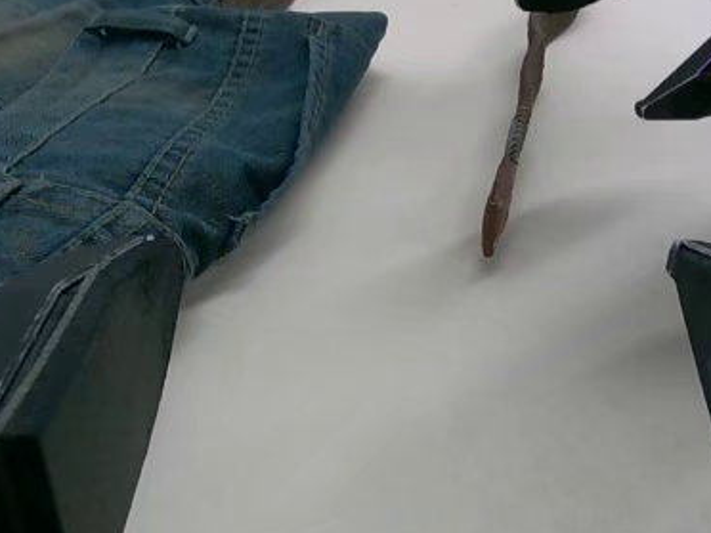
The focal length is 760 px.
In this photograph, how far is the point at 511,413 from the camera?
21.3cm

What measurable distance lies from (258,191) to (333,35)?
0.12m

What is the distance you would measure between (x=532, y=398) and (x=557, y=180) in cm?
11.9

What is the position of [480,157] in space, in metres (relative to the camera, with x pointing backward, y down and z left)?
(-0.316, -0.046, -0.052)

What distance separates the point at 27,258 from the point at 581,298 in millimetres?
175

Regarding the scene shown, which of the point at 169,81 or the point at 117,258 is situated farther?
the point at 169,81

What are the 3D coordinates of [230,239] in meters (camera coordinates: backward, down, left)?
(-0.250, -0.009, 0.041)

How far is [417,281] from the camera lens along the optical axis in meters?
0.25

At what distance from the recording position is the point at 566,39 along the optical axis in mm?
431

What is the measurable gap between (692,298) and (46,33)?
0.37m

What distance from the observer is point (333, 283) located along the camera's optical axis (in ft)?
0.82

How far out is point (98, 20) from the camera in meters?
0.39

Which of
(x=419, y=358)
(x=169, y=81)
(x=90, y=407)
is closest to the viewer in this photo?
(x=90, y=407)

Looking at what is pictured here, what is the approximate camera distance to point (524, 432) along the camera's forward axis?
0.21 m

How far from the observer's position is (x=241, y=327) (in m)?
0.23

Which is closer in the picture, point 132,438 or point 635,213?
point 132,438

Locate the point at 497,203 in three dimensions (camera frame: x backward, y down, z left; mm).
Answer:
(-265, -22, -50)

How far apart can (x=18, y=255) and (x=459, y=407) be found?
5.35 inches

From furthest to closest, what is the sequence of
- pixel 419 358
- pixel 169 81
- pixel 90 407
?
pixel 169 81 → pixel 419 358 → pixel 90 407

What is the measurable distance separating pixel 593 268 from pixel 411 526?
0.402ft

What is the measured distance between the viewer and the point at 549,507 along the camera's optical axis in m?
0.19

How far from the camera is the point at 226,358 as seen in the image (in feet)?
0.72

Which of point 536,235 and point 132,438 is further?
point 536,235
